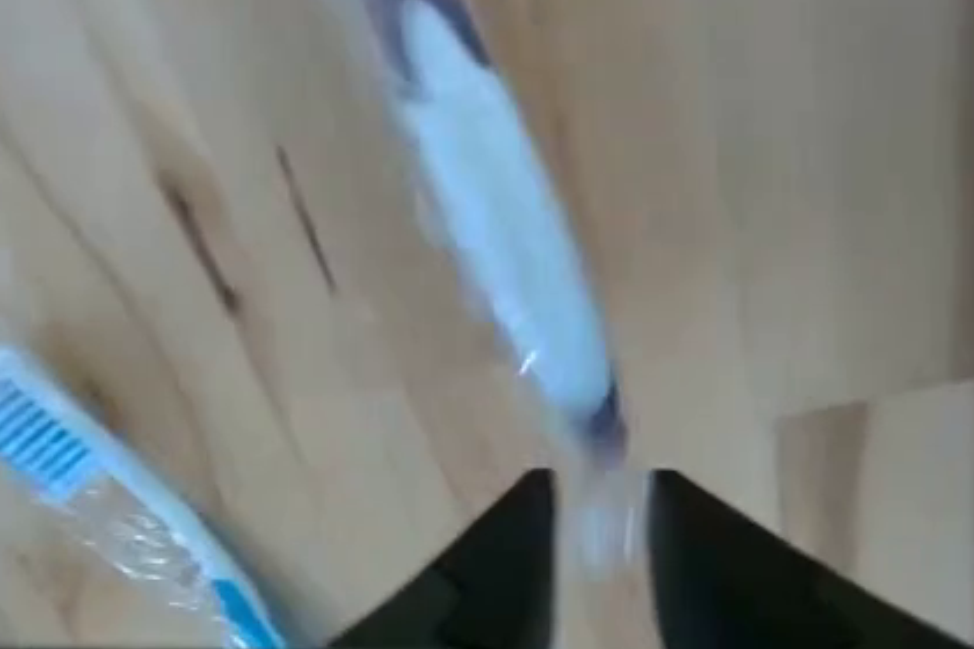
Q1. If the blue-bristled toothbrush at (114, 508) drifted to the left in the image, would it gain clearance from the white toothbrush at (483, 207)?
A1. yes

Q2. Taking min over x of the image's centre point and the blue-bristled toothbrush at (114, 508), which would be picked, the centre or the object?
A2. the object

